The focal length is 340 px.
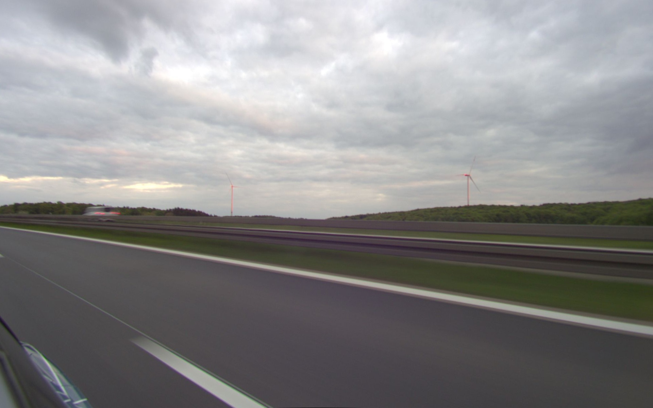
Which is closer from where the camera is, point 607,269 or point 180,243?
point 607,269

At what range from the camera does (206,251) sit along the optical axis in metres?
11.3

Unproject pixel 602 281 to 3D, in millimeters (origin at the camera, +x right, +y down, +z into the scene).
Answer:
(5039, 1371, 6074)

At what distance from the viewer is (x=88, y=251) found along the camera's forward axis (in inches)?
489

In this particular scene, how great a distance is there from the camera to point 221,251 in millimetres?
11118

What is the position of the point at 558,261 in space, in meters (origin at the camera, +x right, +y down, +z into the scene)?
(3.71, 0.89, 5.30)

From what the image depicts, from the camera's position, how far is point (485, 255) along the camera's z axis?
6.02 meters

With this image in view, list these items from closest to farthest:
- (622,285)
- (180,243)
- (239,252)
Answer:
(622,285) → (239,252) → (180,243)

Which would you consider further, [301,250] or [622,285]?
[301,250]

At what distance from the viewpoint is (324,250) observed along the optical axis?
9.02m

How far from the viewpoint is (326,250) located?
901 centimetres

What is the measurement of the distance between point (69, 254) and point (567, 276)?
14.2 metres

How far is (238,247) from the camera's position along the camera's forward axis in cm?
1155

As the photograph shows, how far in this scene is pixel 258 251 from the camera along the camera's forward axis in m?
10.5

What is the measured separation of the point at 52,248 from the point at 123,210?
26223mm

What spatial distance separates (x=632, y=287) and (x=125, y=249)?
14.4m

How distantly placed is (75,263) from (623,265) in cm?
1214

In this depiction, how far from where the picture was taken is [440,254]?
256 inches

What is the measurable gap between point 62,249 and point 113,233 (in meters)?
5.52

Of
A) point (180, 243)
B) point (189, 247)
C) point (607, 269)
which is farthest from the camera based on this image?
point (180, 243)

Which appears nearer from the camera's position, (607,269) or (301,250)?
(607,269)

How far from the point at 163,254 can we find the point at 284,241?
4643mm

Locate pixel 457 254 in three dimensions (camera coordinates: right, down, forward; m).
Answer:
(2.50, 0.92, 6.25)
